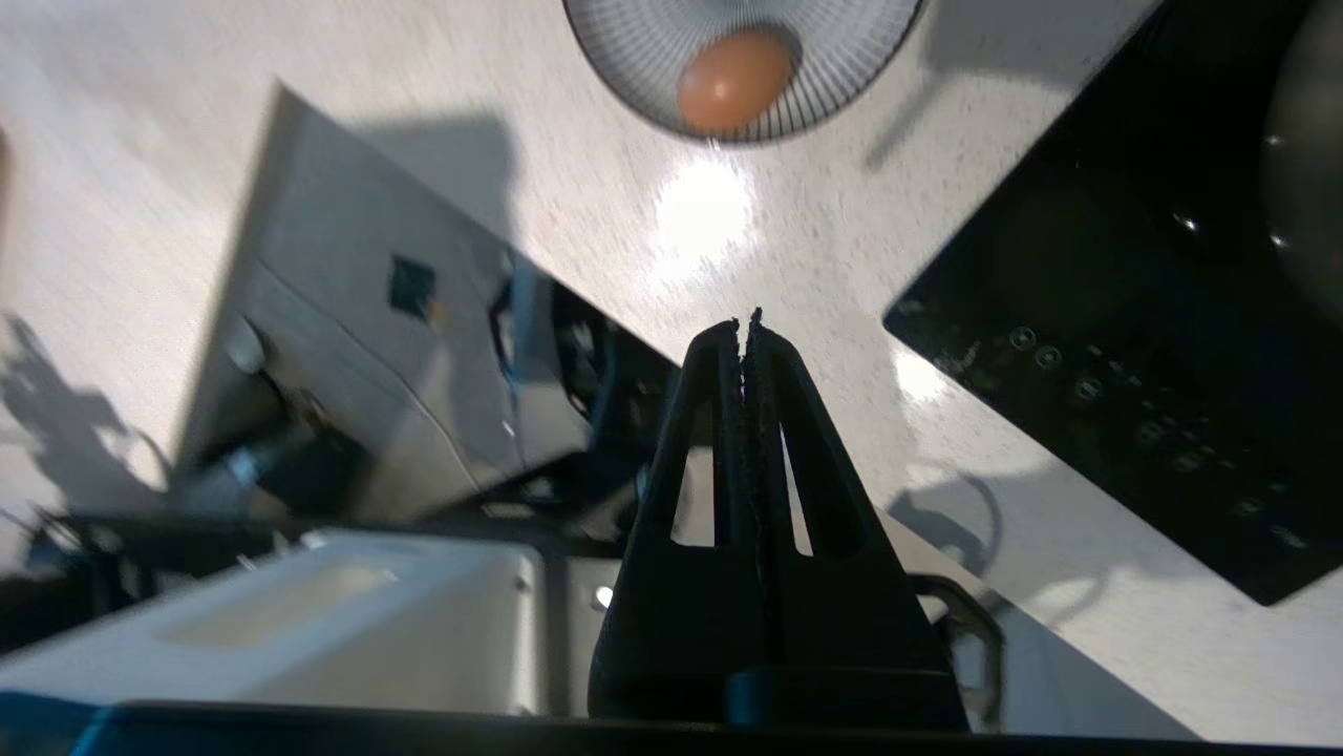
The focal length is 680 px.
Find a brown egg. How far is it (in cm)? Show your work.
Position in the image: (739, 71)
Edge pixels: (702, 49), (764, 111)
Size in pixels = sqrt((764 - 702)^2 + (111 - 49)^2) = 88 px
True size: about 4.7 cm
Distance = focal length * true size / size in pixels = 680 * 4.7 / 88 = 36.3 cm
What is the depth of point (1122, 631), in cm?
44.5
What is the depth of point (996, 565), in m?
0.453
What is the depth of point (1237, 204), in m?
0.339
